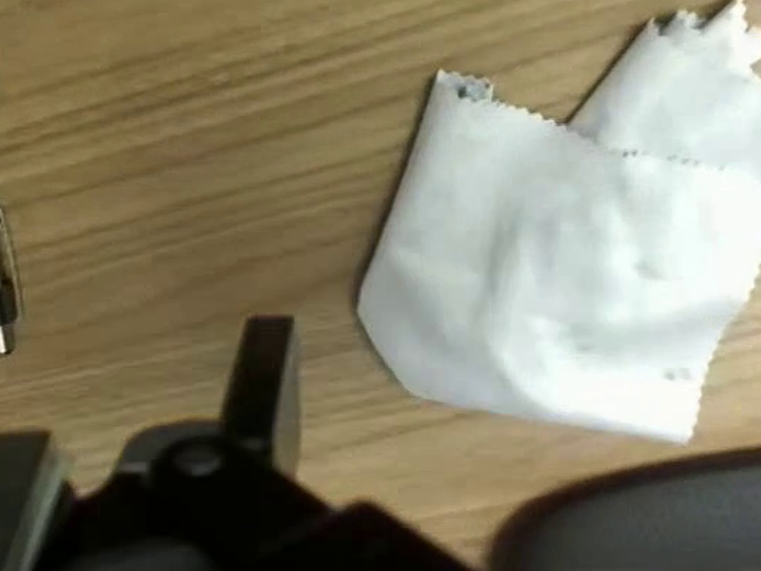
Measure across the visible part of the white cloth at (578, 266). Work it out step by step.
True size ≈ 12.2 cm
Edge pixels: (525, 416), (666, 21)
Size in pixels = √((666 - 525)² + (416 - 21)²) = 419 px
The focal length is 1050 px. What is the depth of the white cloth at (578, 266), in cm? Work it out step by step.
Distance = focal length · true size / size in pixels = 1050 · 12.2 / 419 = 30.6 cm
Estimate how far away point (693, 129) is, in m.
0.28
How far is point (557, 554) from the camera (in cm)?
34.8
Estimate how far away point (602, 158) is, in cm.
28.9
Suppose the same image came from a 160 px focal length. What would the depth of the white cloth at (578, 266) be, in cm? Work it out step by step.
Distance = focal length · true size / size in pixels = 160 · 12.2 / 419 = 4.7 cm
